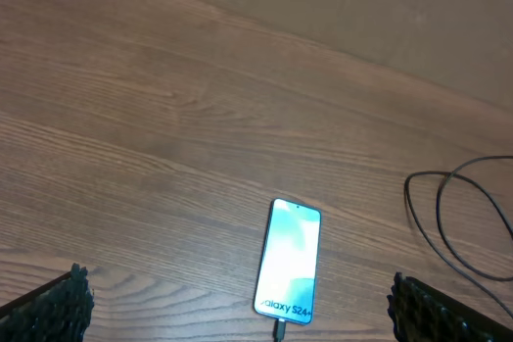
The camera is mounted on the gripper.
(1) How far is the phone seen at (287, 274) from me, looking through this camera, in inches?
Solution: 16.2 in
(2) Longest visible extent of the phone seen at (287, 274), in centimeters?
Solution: 15.5 cm
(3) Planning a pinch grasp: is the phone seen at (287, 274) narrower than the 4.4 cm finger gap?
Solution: Nope
